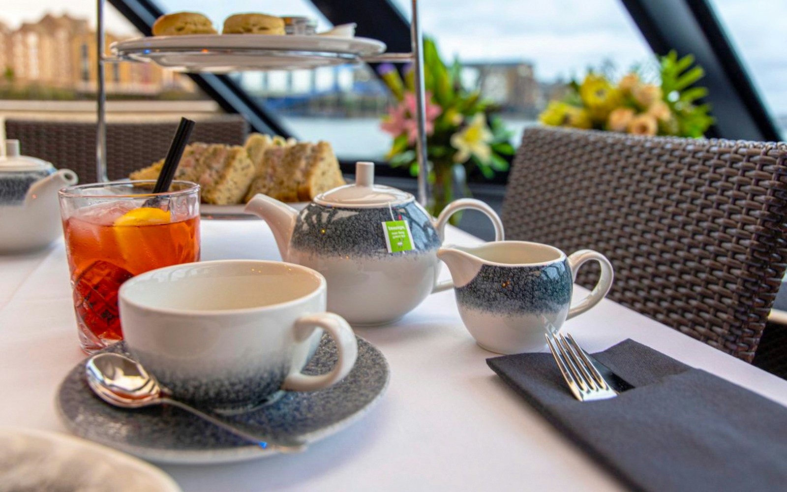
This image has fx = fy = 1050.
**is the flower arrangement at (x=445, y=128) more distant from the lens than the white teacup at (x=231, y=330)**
Yes.

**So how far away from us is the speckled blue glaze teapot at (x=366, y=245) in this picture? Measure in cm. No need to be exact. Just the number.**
69

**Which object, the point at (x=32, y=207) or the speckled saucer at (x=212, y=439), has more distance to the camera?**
point at (x=32, y=207)

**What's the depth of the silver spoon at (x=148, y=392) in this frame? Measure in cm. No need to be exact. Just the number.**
56

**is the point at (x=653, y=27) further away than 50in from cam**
Yes.

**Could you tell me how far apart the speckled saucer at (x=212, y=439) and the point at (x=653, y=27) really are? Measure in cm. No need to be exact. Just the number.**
162

